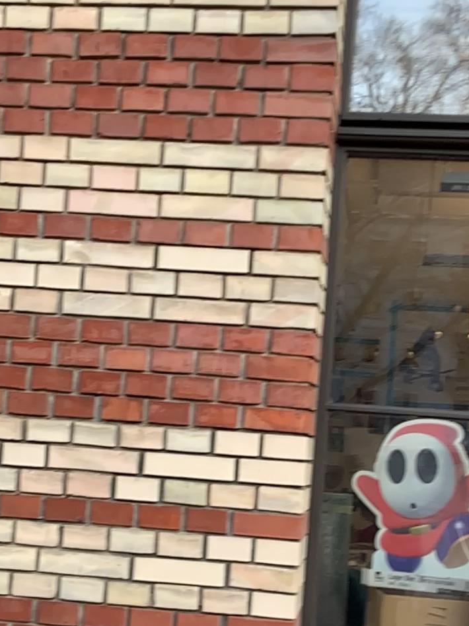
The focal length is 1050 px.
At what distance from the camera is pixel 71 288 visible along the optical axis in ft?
9.46

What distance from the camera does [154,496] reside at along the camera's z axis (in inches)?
110

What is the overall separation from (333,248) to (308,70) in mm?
489

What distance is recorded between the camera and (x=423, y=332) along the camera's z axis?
3023mm

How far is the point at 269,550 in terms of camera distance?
2.72 metres

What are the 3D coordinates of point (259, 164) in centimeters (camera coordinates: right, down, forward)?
(7, -39, 284)

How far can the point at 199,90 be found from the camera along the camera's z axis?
2891mm

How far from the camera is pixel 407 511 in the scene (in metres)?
3.12

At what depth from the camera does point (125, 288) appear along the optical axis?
2.86 metres

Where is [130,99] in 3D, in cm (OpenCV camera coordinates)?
(-28, -57, 291)

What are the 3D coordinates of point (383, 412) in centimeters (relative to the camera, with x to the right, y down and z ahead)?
(43, 29, 301)

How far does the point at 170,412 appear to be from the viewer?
2806mm

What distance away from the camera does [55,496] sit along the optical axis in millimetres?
2826
